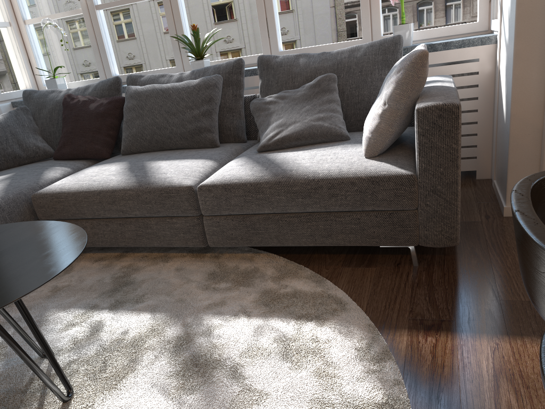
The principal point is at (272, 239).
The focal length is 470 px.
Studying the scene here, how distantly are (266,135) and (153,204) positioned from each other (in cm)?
68

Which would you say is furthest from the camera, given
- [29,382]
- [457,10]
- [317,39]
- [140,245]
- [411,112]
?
[317,39]

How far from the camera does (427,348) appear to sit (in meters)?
1.46

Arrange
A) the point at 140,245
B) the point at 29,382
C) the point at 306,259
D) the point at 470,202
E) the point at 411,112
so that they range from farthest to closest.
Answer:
the point at 470,202
the point at 140,245
the point at 306,259
the point at 411,112
the point at 29,382

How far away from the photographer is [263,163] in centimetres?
218

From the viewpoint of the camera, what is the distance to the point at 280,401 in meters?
1.31

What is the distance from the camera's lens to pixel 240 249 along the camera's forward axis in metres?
2.36

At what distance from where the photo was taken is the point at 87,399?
1.44 meters

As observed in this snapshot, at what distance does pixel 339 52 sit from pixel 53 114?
1934 millimetres

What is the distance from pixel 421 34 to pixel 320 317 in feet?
6.99

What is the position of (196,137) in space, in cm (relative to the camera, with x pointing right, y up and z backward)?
(-44, 59, -269)

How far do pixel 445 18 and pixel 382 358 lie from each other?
55693 mm

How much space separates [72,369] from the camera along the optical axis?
161 centimetres

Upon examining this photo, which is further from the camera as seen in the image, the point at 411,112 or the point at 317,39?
the point at 317,39

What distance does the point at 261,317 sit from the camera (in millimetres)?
1740

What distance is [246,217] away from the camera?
2090 mm

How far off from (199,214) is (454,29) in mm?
1985

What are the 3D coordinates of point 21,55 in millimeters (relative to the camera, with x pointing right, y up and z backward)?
(-2020, 1483, -3789)

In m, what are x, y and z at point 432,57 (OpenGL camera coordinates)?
(0.92, 1.04, -2.68)

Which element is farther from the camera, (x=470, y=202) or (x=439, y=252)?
(x=470, y=202)

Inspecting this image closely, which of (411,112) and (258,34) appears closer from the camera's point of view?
(411,112)

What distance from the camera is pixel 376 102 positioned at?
2.03 m

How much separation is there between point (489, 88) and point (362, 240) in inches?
55.2
